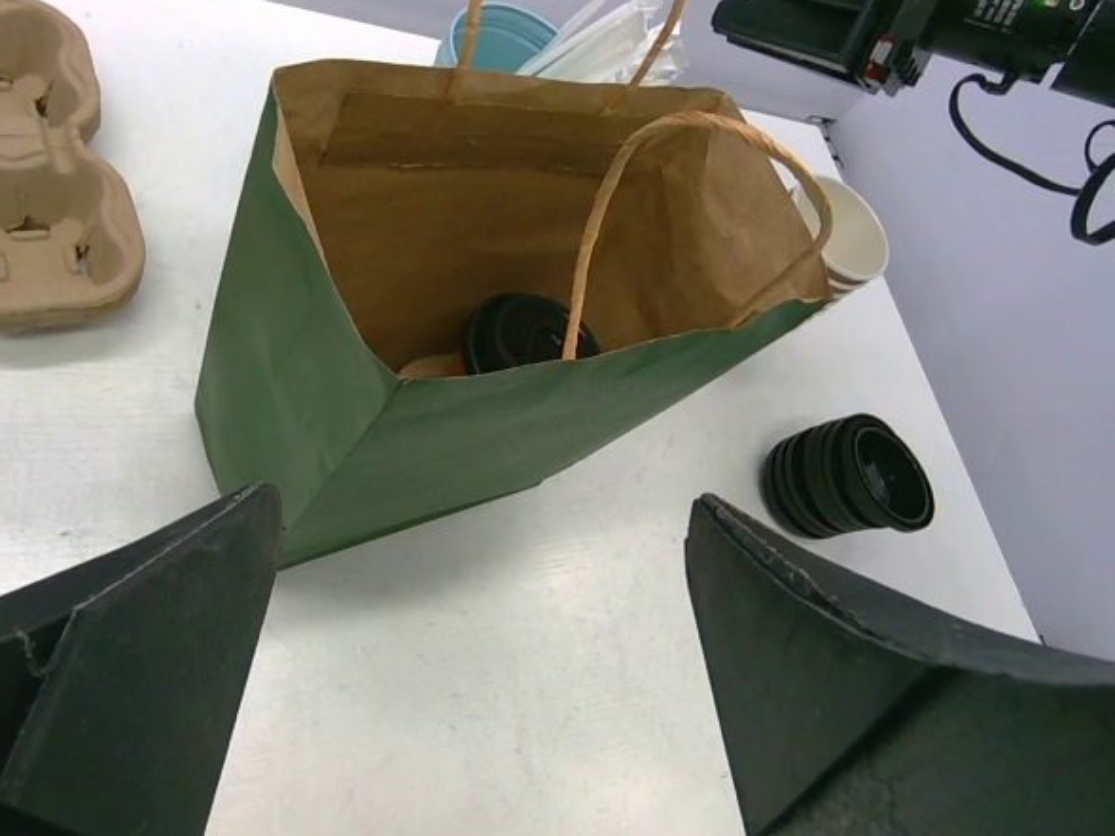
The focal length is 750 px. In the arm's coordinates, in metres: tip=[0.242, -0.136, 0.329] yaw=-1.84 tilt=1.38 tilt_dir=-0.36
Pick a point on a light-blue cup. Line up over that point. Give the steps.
Light-blue cup: pixel (512, 38)
Where the gripper would land: (245, 687)
Offset right in the image: about 0.084 m
Offset up in the image: about 0.407 m
Image right, in the arm's axes = (cos(yaw), sin(yaw)) = (cos(-1.84), sin(-1.84)) = (-0.266, -0.964)
Image up, in the arm's axes = (-sin(yaw), cos(yaw)) = (0.964, -0.266)
Move = offset right * image right + offset up * image up = 0.084 * (-0.266, -0.964) + 0.407 * (0.964, -0.266) = (0.370, -0.189) m
Goal = tip + move = (0.242, -0.136) + (0.370, -0.189) = (0.612, -0.325) m
Distance to move = sqrt(0.370^2 + (-0.189)^2) = 0.415 m
Lined up already (within 0.02 m)? 0.415 >= 0.02, so no
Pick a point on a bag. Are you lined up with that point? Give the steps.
Bag: pixel (409, 193)
Where the gripper would land: (245, 687)
Offset right in the image: about 0.009 m
Offset up in the image: about 0.184 m
Image right, in the arm's axes = (cos(yaw), sin(yaw)) = (cos(-1.84), sin(-1.84)) = (-0.266, -0.964)
Image up, in the arm's axes = (-sin(yaw), cos(yaw)) = (0.964, -0.266)
Move = offset right * image right + offset up * image up = 0.009 * (-0.266, -0.964) + 0.184 * (0.964, -0.266) = (0.175, -0.058) m
Goal = tip + move = (0.242, -0.136) + (0.175, -0.058) = (0.417, -0.194) m
Distance to move = sqrt(0.175^2 + (-0.058)^2) = 0.184 m
Lined up (within 0.02 m)? 0.184 >= 0.02, so no
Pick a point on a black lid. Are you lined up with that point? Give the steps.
Black lid: pixel (515, 328)
Where the gripper would land: (245, 687)
Offset right in the image: about 0.095 m
Offset up in the image: about 0.182 m
Image right, in the arm's axes = (cos(yaw), sin(yaw)) = (cos(-1.84), sin(-1.84)) = (-0.266, -0.964)
Image up, in the arm's axes = (-sin(yaw), cos(yaw)) = (0.964, -0.266)
Move = offset right * image right + offset up * image up = 0.095 * (-0.266, -0.964) + 0.182 * (0.964, -0.266) = (0.150, -0.140) m
Goal = tip + move = (0.242, -0.136) + (0.150, -0.140) = (0.392, -0.276) m
Distance to move = sqrt(0.150^2 + (-0.140)^2) = 0.205 m
Lined up (within 0.02 m)? 0.205 >= 0.02, so no
